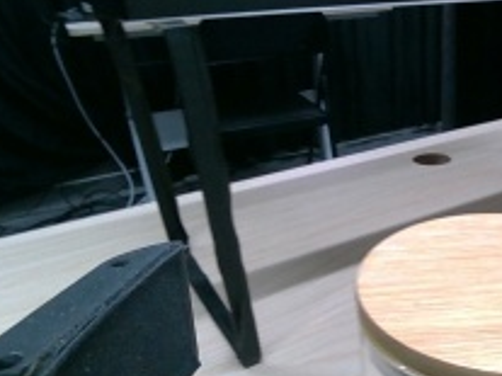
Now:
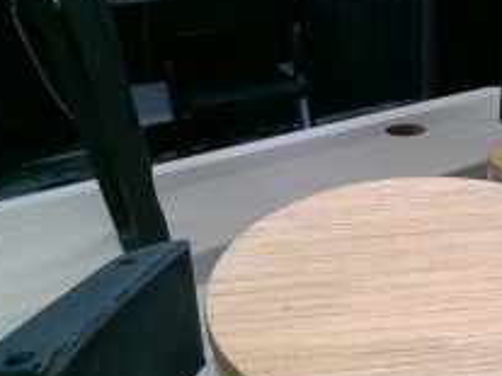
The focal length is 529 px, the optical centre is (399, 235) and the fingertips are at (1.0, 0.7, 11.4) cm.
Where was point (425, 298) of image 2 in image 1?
out of view
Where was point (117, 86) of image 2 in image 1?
[210, 128]
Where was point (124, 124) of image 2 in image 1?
[214, 161]
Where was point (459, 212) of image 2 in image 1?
out of view
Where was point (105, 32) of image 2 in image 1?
[202, 85]
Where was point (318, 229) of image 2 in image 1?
[422, 252]
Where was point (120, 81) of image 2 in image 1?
[212, 124]
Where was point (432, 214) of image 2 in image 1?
out of view
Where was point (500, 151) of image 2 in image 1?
out of view
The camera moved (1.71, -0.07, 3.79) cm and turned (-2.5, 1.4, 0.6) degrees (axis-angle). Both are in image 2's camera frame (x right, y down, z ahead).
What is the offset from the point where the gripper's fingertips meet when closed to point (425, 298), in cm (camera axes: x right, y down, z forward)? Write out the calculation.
Same point in image 1: out of view, so can't triangulate
Depth by eye ~ 7.7 cm
Right of the camera = (x - centre x) * depth / focal length = (425 - 399) * 7.7 / 529 = 0.4 cm
Down from the camera = (y - centre y) * depth / focal length = (298 - 235) * 7.7 / 529 = 0.9 cm
From the fingertips = (right, down, depth) - fingertips = (0.4, 0.9, 7.7) - (1.0, 0.7, 11.4) = (-0.6, 0.2, -3.7) cm
Between the fingers? maybe
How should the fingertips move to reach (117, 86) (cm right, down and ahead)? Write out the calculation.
Same point in image 1: (210, 128)
Lens distortion: small
Corrected for the turn = (210, 128) rotated by (2.5, -1.4, -0.6) degrees = (192, 105)
Parallax in x = 192 - 117 = 75 px
Pixels from centre = 192 - 399 = -207 px
Depth = (focal length * move right - pixels from centre * move ahead) / parallax = (529 * 1.71 - (-207) * 3.79) / 75 = (904.59 - (-784.53)) / 75 = 1689.12 / 75 = 22.5 cm
Right of the camera = (x - centre x) * depth / focal length = (117 - 399) * 22.5 / 529 = -12.0 cm
Down from the camera = (y - centre y) * depth / focal length = (86 - 235) * 22.5 / 529 = -6.3 cm
From the fingertips = (right, down, depth) - fingertips = (-12.0, -6.3, 22.5) - (1.0, 0.7, 11.4) = (-13.0, -7.0, 11.1) cm
Between the fingers? no
